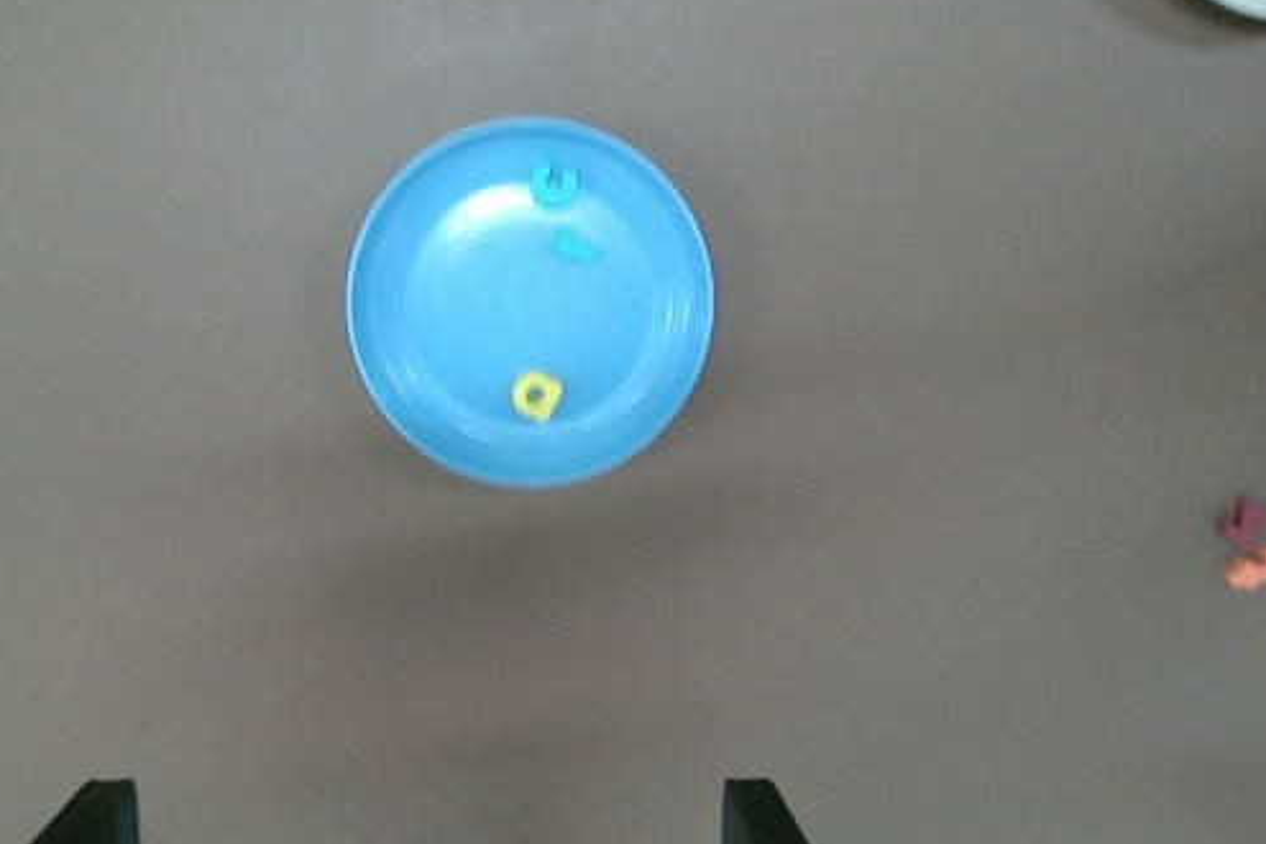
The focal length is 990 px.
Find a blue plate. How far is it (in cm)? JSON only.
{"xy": [530, 292], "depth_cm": 55.4}
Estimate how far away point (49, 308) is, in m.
0.562
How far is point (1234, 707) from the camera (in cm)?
60.9
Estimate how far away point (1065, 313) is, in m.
0.555
